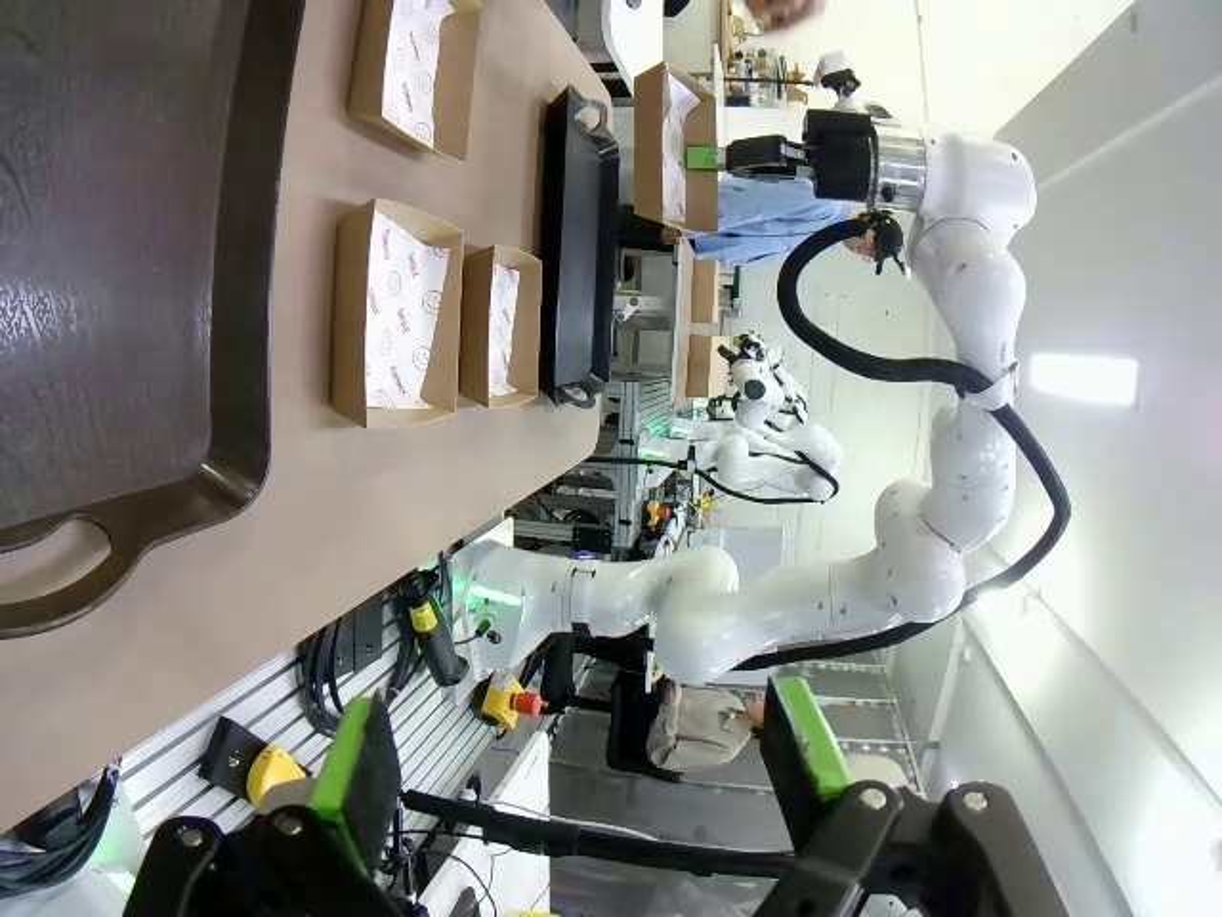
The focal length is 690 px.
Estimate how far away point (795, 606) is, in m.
0.886
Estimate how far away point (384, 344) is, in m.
0.476
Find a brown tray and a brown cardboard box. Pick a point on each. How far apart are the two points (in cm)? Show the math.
Brown tray: pixel (146, 106), depth ≈ 22.9 cm
Brown cardboard box: pixel (524, 258), depth ≈ 67.6 cm
Offset across the image ≈ 13.6 cm
Depth offset = 67.6 - 22.9 = 44.7 cm
Distance = √(offset across the image² + depth offset²) = √(13.6² + 44.7²) = 46.7 cm
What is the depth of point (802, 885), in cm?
7.5
